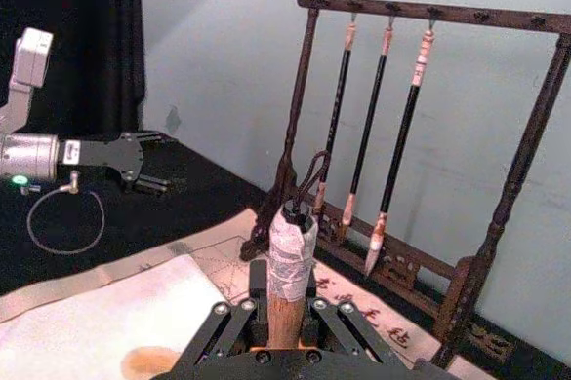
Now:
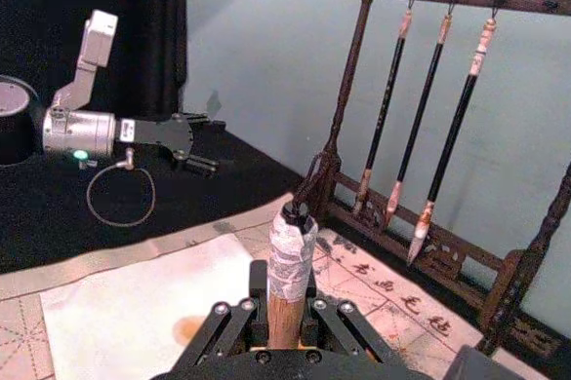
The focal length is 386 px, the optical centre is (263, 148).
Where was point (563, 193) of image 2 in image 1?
[505, 199]
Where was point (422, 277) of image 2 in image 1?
[379, 288]
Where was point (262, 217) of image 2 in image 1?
[220, 235]
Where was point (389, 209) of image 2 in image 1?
[345, 222]
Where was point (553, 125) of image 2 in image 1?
[494, 131]
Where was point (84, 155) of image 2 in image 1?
[24, 180]
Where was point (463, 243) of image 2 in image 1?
[416, 252]
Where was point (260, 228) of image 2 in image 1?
[218, 247]
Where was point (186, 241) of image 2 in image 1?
[140, 265]
